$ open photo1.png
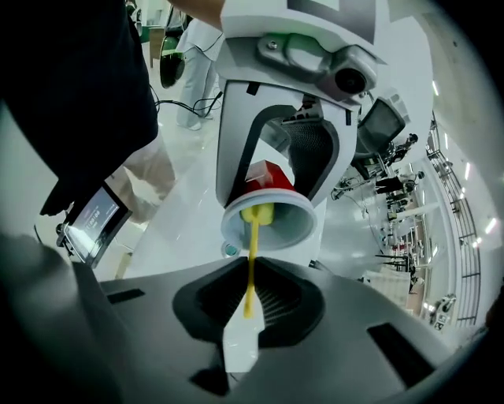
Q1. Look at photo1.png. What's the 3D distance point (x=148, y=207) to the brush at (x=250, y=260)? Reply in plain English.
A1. It's about 96.0 centimetres.

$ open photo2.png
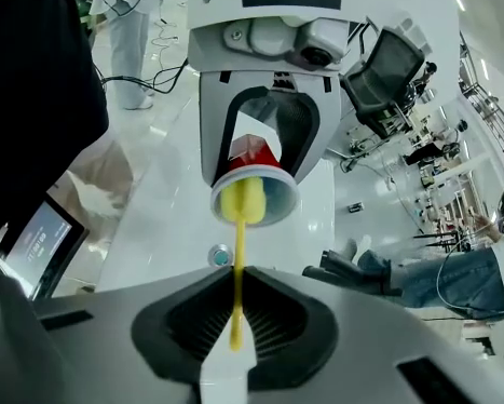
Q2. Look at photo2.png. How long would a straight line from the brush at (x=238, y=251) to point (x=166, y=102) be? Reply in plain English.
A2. Roughly 129.9 centimetres in a straight line.

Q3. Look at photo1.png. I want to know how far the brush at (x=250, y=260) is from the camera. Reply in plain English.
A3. About 8.8 centimetres.

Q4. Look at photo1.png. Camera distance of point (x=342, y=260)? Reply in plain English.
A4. 117.6 centimetres.

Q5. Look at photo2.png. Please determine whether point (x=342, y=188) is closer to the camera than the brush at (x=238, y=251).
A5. nope

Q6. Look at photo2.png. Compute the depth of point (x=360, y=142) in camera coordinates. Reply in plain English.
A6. Close to 150.5 centimetres.

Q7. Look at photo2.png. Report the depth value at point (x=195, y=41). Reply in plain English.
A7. About 7.2 centimetres from the camera.

